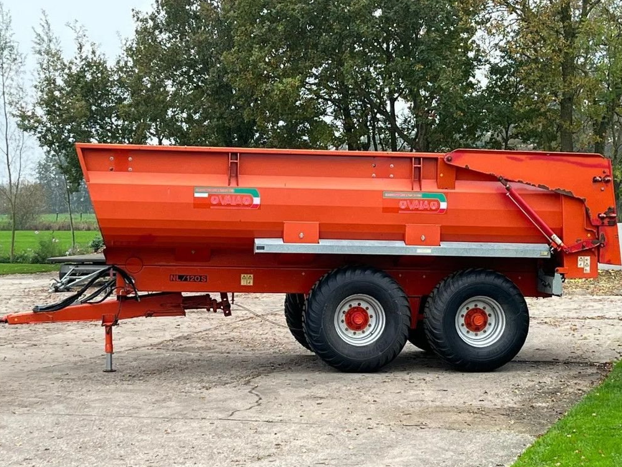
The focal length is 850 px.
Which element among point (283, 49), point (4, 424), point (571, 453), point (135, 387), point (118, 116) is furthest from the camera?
point (118, 116)

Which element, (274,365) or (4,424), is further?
(274,365)

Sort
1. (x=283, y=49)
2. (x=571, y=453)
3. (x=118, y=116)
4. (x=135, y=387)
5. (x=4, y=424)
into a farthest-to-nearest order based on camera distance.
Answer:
(x=118, y=116) > (x=283, y=49) > (x=135, y=387) > (x=4, y=424) > (x=571, y=453)

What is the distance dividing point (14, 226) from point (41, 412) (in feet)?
87.8

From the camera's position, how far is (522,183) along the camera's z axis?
9462 mm

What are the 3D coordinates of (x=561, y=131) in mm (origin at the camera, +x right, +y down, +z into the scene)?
(7906, -3216, 26708)

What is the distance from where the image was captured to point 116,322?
31.5ft

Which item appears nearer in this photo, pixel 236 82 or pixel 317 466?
pixel 317 466

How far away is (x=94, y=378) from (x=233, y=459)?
3.75 metres

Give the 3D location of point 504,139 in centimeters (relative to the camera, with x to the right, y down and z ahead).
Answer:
(705, -342, 3090)

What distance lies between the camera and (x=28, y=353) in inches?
448

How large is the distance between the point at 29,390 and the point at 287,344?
4332 millimetres

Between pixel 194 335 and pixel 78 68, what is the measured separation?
2193 cm

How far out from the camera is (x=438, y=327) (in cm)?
939

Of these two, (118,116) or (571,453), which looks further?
(118,116)

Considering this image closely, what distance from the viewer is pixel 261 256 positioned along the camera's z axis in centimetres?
966

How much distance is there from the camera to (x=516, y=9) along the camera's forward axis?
83.4ft

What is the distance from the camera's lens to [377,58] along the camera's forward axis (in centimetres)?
2725

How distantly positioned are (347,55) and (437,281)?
17.7 metres

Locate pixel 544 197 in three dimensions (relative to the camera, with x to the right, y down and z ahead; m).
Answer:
(2.63, -0.40, 9.53)

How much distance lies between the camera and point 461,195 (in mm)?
9438

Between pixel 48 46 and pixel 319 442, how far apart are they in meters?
29.8

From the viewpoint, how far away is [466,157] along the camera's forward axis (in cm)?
949
